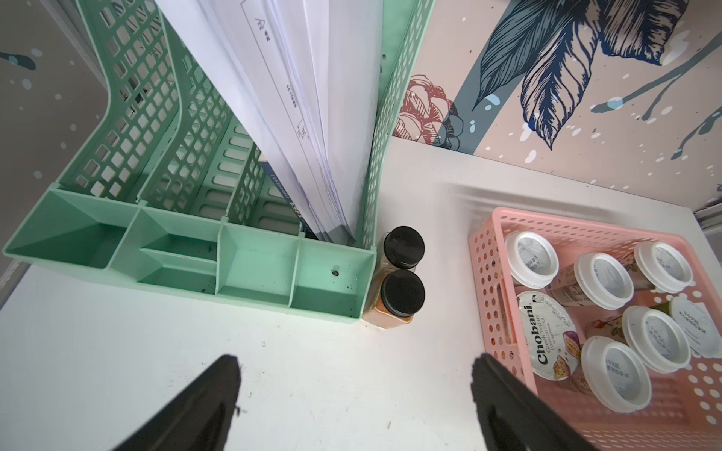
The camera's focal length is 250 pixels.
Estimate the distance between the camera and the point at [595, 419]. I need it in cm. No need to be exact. 33
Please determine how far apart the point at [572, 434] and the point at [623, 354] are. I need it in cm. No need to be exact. 36
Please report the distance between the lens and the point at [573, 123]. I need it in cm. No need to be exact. 45
